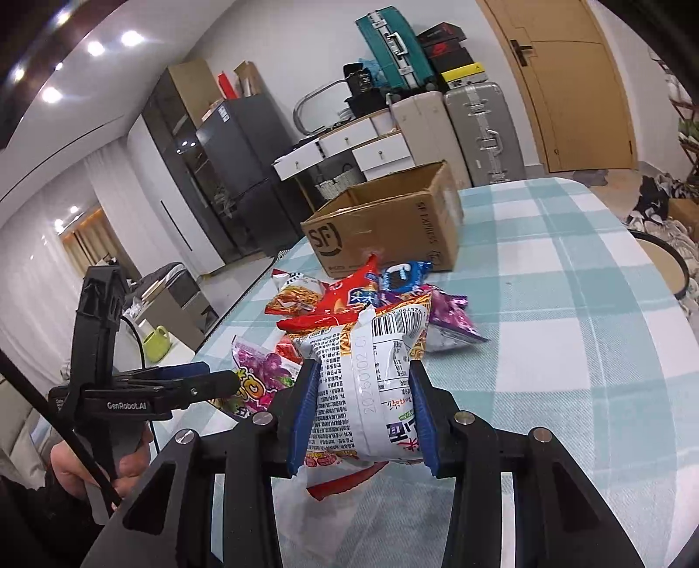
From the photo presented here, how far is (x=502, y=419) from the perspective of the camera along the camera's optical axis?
179 mm

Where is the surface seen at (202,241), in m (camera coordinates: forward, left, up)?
(3.148, 2.176, 0.835)

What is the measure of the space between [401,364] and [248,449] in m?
0.069

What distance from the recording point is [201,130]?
1925 millimetres

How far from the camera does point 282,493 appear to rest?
198 millimetres

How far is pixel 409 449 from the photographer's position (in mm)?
94

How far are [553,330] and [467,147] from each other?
1689mm

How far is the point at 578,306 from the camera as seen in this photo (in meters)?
0.218

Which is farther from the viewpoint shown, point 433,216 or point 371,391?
point 433,216

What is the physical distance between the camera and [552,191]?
0.425m

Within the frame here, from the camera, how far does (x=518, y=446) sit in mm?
63

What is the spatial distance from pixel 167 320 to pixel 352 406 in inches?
67.40

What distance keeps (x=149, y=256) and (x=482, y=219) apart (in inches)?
164.75

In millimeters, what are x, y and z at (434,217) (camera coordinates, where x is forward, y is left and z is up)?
(320, -93, 108)

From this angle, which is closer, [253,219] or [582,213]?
[582,213]

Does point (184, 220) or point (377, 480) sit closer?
point (377, 480)

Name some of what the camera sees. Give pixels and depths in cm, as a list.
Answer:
- checked table (568, 328): 20.8 cm
- white noodle snack bag (365, 393): 10.3 cm

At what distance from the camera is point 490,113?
1.217 meters
